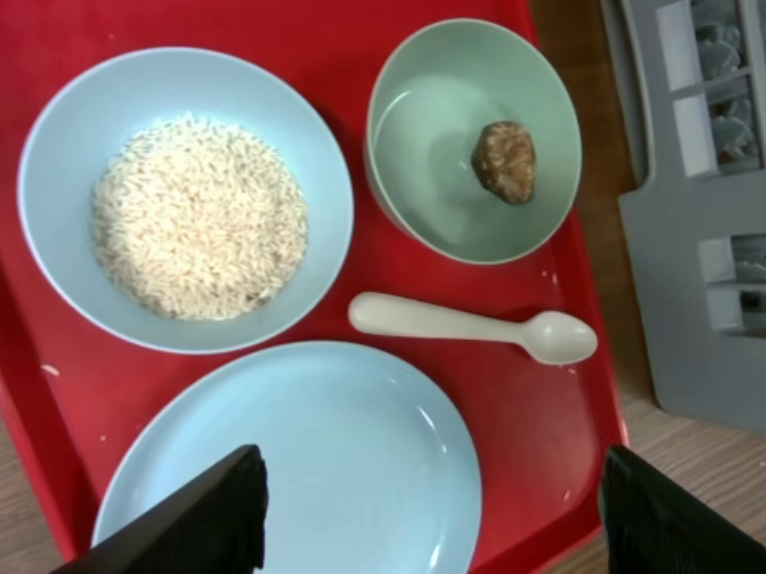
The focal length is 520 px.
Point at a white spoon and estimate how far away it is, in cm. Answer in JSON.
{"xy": [556, 337], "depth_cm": 31.7}
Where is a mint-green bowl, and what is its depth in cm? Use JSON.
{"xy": [466, 77], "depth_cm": 28.5}
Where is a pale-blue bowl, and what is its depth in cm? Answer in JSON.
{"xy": [161, 82], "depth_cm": 20.6}
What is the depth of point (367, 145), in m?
0.23
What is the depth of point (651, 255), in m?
0.34
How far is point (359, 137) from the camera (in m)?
0.27
